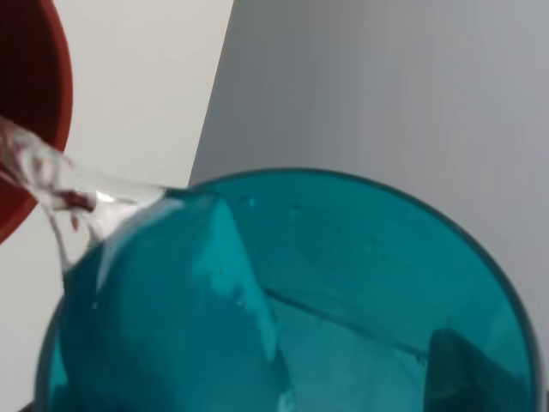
the surface at (80, 82) depth value - 240 mm
the surface at (26, 360) depth value - 260 mm
the surface at (217, 148) depth value - 433 mm
the surface at (514, 105) depth value - 361 mm
the surface at (470, 99) depth value - 369 mm
the surface at (461, 105) depth value - 371 mm
the surface at (120, 138) depth estimate - 271 mm
